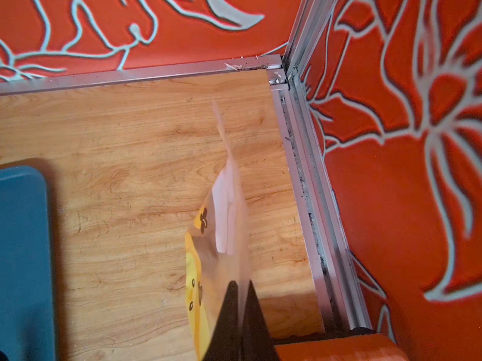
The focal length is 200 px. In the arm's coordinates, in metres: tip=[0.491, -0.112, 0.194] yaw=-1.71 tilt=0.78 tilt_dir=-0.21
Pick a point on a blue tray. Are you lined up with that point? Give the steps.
Blue tray: at (4, 275)
Where the gripper would land if lowered straight down: (232, 263)
Offset right in the picture ≈ -0.267 m
Offset up in the picture ≈ -0.014 m
Picture right, in the arm's axes = (cos(yaw), sin(yaw)) = (cos(-1.71), sin(-1.71)) = (-0.139, -0.990)
Picture up, in the arm's axes = (-sin(yaw), cos(yaw)) = (0.990, -0.139)
Move = offset right × picture right + offset up × picture up = -0.267 × (-0.139, -0.990) + (-0.014) × (0.990, -0.139) = (0.023, 0.266) m
Target = tip + move = (0.491, -0.112) + (0.023, 0.266) = (0.514, 0.154) m
Distance to move = √(0.023² + 0.266²) = 0.267 m
Lined up (within 0.02 m)? 0.267 ≥ 0.02, so no
